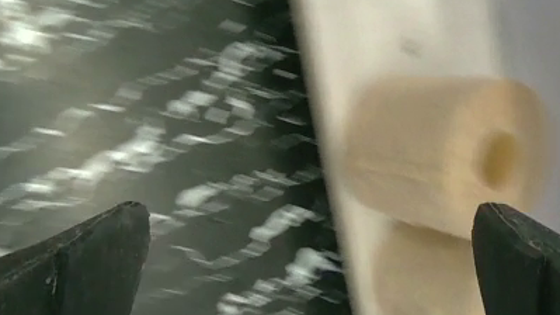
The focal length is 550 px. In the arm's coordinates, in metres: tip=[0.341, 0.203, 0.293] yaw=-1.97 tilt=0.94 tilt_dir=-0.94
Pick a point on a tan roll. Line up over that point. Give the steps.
Tan roll: pixel (438, 145)
Spot straight below the gripper: (80, 134)
Gap right in the image ≈ 0.192 m
Gap up in the image ≈ -0.006 m
Image right, in the arm's axes = (cos(yaw), sin(yaw)) = (cos(-1.97), sin(-1.97)) = (-0.389, -0.921)
Image up, in the arm's axes = (-sin(yaw), cos(yaw)) = (0.921, -0.389)
Move = gap right × image right + gap up × image up = 0.192 × (-0.389, -0.921) + (-0.006) × (0.921, -0.389) = (-0.080, -0.174) m
Goal = tip + move = (0.341, 0.203) + (-0.080, -0.174) = (0.261, 0.029) m
Length of the move = √((-0.080)² + (-0.174)²) = 0.192 m
Already lined up (within 0.02 m)? 0.192 ≥ 0.02, so no
